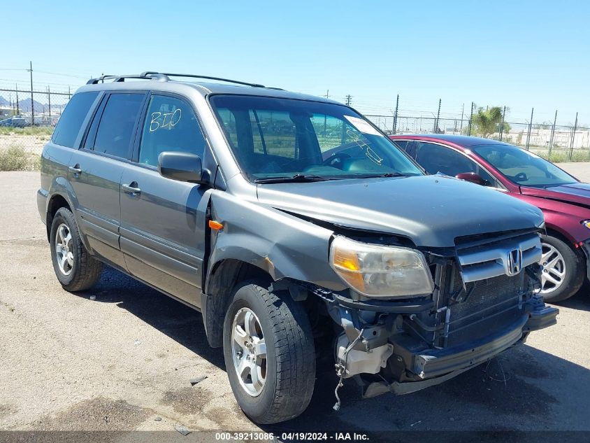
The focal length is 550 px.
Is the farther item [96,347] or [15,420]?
[96,347]

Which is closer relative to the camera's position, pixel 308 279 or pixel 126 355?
pixel 308 279

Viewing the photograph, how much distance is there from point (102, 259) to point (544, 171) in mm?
5183

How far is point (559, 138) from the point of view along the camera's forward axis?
2117 inches

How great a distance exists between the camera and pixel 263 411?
3.08m

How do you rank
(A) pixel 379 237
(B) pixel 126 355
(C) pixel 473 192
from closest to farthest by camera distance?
1. (A) pixel 379 237
2. (C) pixel 473 192
3. (B) pixel 126 355

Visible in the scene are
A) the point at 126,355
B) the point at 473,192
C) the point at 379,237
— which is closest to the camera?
the point at 379,237

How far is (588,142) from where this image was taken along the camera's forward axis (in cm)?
4901

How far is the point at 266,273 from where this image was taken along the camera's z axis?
326cm

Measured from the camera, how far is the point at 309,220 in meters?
3.00

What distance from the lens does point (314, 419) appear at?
3348mm

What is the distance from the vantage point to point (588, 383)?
13.1ft

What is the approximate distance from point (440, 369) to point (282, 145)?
193 centimetres

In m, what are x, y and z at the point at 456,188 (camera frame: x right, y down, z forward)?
(1.06, -0.21, 3.57)

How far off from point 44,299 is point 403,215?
3.95m

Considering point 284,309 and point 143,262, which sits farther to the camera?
point 143,262

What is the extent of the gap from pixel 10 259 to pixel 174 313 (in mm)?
2807

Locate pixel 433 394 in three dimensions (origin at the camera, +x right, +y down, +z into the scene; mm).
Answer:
(955, 1189, 3769)

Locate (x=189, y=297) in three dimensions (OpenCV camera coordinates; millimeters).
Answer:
(-748, 533, 3868)

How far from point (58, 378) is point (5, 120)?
4026 centimetres

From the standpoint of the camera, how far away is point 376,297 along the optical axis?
2681 mm

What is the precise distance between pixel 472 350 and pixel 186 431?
1.68m

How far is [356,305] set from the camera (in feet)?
8.78
